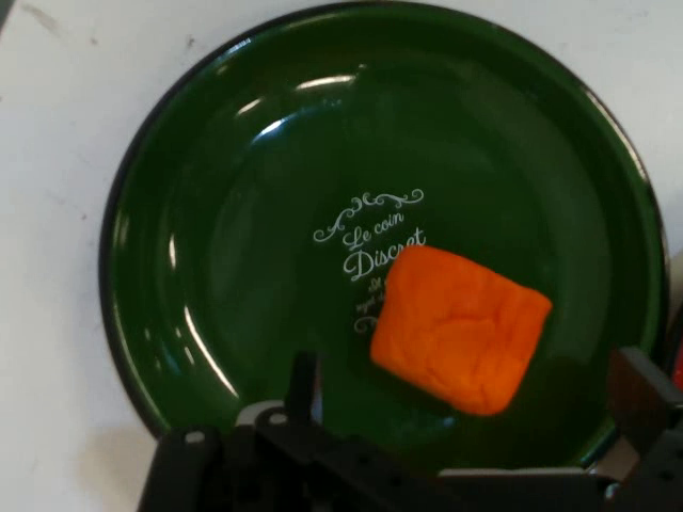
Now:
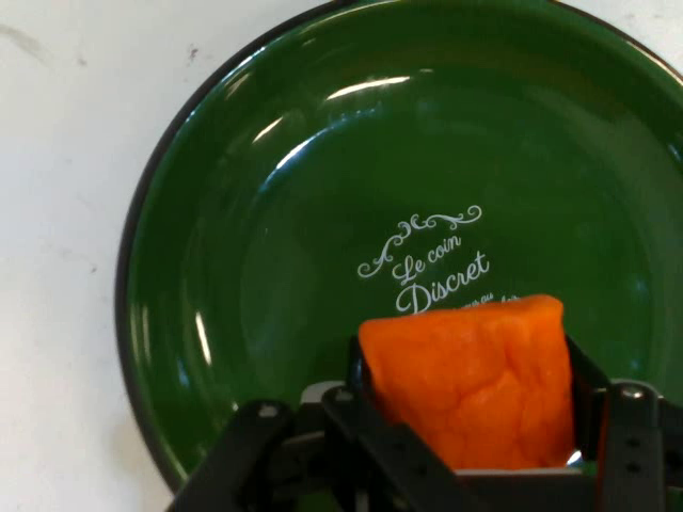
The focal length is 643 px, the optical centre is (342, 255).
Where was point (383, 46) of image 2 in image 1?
[351, 49]
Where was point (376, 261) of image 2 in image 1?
[329, 229]
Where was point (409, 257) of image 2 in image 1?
[358, 228]
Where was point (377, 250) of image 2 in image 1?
[332, 219]
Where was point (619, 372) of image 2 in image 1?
hidden
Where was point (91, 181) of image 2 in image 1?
[91, 141]
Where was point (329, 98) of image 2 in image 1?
[300, 87]
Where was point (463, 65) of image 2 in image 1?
[418, 71]
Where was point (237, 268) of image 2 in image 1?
[210, 223]
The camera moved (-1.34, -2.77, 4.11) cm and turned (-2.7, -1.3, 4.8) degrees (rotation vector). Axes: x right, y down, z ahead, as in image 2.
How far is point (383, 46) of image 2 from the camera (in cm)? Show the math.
Match in image 1: (351, 49)
Lens distortion: small
Without the rotation = (351, 49) rotated by (2.7, 1.3, -4.8) degrees = (347, 14)
Shift in x = 347 - 383 = -36 px
Pixels from centre = 347 - 342 = 5 px
Depth = (focal length * move right - pixels from centre * move ahead) / shift = (643 * (-1.34) - 5 * 4.11) / (-36) = (-861.62 - 20.55) / (-36) = -882.17 / (-36) = 24.5 cm
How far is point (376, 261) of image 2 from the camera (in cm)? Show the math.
Match in image 1: (329, 229)
Lens distortion: small
Without the rotation = (329, 229) rotated by (2.7, 1.3, -4.8) degrees = (340, 199)
Shift in y = 199 - 261 = -62 px
Pixels from centre = 199 - 255 = -56 px
Depth = (focal length * move down - pixels from centre * move ahead) / shift = (643 * (-2.77) - (-56) * 4.11) / (-62) = (-1781.11 - (-230.16)) / (-62) = -1550.95 / (-62) = 25.0 cm
